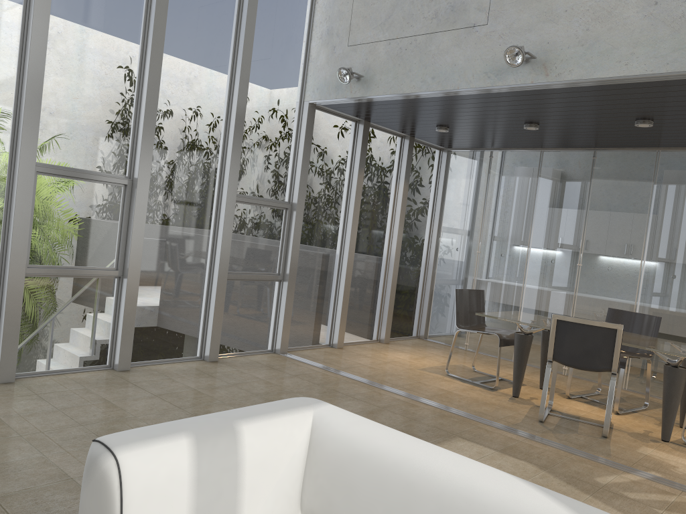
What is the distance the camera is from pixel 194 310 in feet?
18.4

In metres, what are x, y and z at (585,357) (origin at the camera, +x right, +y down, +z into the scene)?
(1.97, 0.81, 4.81)

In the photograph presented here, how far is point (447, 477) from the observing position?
1816 mm

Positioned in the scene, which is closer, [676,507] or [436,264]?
[676,507]

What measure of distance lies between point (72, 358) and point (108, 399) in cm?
77

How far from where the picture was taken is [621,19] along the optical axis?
13.7 ft

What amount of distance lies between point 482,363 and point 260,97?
403 cm

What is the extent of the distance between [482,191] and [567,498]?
6501 mm

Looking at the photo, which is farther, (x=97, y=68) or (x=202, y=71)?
(x=202, y=71)

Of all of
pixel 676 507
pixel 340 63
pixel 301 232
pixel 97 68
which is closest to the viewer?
pixel 676 507

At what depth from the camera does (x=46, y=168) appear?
4.44m

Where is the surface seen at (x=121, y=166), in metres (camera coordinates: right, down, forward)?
(-1.83, -0.75, 4.91)

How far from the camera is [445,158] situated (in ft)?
27.2

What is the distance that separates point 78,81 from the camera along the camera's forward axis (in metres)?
4.57

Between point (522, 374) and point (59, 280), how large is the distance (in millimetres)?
4166

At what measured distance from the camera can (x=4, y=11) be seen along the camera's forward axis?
4141 mm

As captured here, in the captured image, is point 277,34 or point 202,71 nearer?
point 202,71

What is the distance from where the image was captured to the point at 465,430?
4502mm

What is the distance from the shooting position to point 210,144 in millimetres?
5518

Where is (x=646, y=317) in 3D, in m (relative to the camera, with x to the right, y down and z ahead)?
(3.04, 0.61, 5.96)

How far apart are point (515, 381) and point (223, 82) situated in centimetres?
396

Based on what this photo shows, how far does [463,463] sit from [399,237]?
5897 mm

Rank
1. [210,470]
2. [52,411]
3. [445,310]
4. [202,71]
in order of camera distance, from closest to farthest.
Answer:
[210,470] < [52,411] < [202,71] < [445,310]
